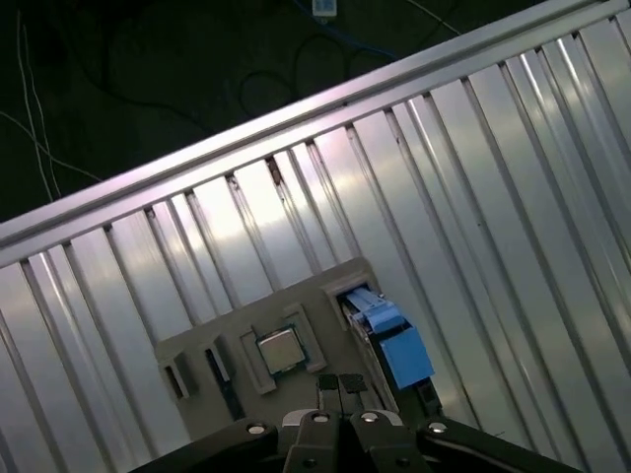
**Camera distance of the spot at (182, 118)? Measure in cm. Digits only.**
118.6

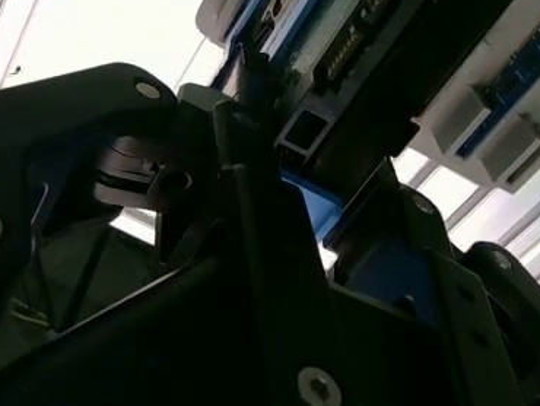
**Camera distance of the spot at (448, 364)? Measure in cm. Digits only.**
8.2

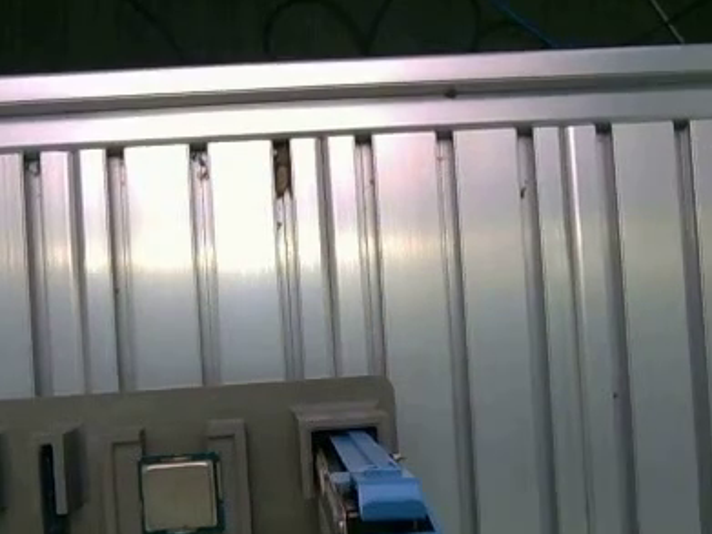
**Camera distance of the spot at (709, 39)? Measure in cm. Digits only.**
131.7

